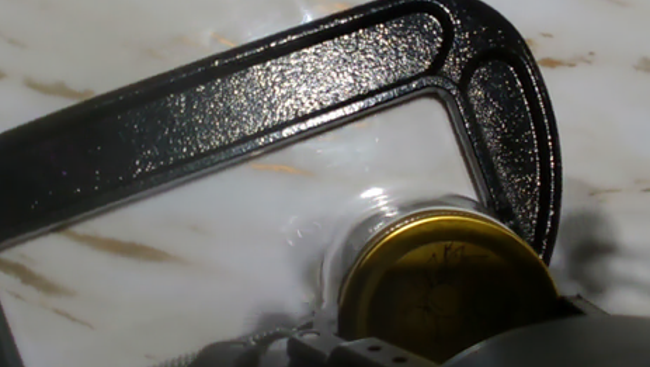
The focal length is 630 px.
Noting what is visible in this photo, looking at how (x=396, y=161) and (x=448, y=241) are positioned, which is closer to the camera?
(x=448, y=241)

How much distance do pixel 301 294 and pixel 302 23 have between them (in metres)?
0.12

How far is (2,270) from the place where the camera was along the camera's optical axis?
29.0 centimetres

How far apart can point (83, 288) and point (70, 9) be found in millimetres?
126

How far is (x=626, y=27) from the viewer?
0.949 ft

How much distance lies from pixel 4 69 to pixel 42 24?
0.03 metres

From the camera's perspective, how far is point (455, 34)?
0.28 m

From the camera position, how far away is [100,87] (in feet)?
0.94

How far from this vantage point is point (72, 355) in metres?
0.29

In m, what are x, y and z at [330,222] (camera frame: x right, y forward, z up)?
(0.003, 0.291, -0.018)

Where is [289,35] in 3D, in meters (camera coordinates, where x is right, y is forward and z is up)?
(-0.015, 0.277, 0.065)

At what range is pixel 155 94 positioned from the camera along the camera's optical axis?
0.909 feet

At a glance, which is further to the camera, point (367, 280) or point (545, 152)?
point (545, 152)

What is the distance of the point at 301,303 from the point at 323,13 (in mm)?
132

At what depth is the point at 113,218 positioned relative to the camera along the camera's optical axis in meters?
0.29

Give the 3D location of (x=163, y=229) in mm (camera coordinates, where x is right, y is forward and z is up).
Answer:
(-73, 290, -21)

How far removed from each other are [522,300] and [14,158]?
0.706 ft

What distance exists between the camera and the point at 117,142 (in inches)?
10.91

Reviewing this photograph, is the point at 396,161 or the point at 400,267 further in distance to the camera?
the point at 396,161

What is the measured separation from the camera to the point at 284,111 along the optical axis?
27.8 cm

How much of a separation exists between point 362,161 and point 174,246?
9.4cm
